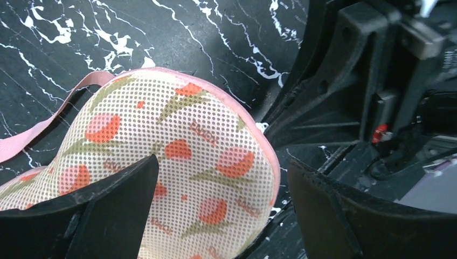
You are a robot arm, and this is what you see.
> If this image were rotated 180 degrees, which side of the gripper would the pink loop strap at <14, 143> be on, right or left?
Right
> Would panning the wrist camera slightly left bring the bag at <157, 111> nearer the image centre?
Yes
